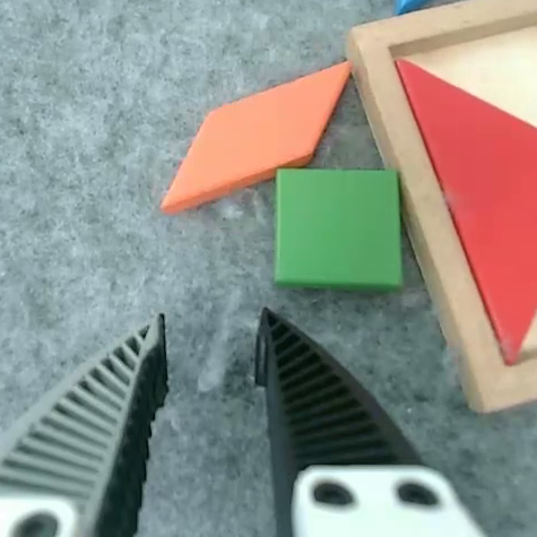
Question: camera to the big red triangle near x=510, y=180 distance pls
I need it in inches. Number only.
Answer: 5.9

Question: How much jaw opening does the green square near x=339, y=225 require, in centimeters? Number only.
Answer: 3.5

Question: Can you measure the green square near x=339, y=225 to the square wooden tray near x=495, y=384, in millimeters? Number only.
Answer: 61

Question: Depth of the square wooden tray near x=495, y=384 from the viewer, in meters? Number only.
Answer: 0.141

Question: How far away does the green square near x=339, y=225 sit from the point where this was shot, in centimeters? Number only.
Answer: 14.6

